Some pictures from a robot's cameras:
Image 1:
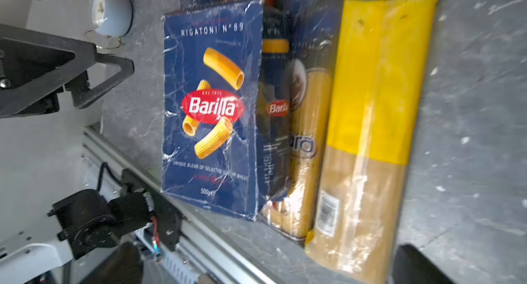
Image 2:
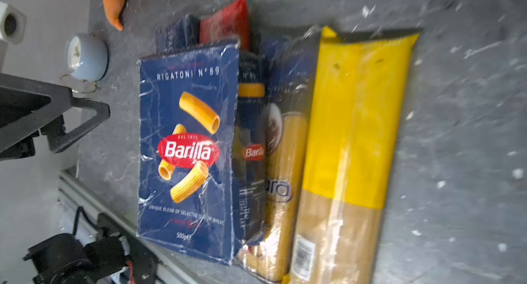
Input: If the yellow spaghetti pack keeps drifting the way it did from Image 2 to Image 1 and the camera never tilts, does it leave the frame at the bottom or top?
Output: Top.
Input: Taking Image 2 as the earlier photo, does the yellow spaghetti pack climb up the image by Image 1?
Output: Yes.
